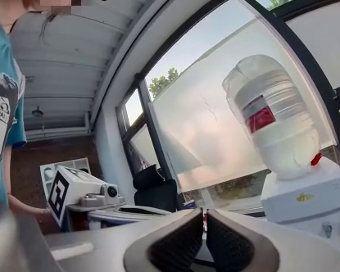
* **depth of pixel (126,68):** 68.1 inches
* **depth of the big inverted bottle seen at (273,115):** 11.6 inches
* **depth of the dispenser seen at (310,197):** 7.1 inches
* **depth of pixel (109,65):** 70.2 inches
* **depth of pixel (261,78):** 12.4 inches
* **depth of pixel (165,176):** 58.6 inches
